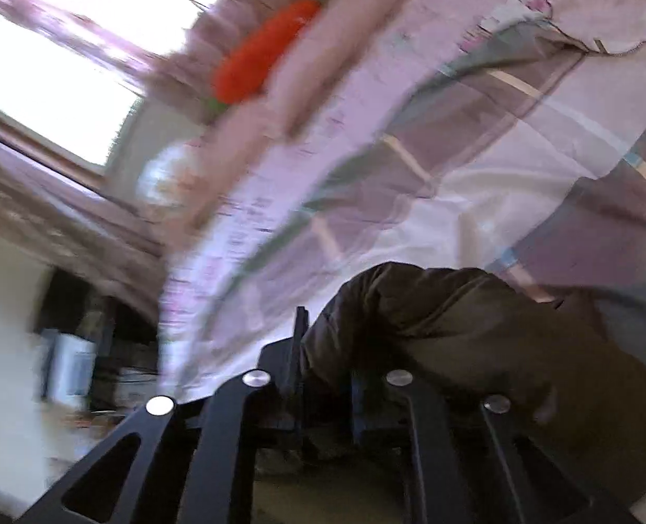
which nearer the spot at (x=568, y=199) vs the spot at (x=463, y=45) ... The spot at (x=568, y=199)
farther one between the spot at (x=430, y=172) and the spot at (x=182, y=281) ... The spot at (x=182, y=281)
the spot at (x=592, y=292)-the spot at (x=292, y=27) closer to camera ... The spot at (x=592, y=292)
the spot at (x=555, y=173) distance to camera ... 28.9 centimetres
point-to-point distance the spot at (x=555, y=173)–the spot at (x=463, y=45) ... 34.2 centimetres
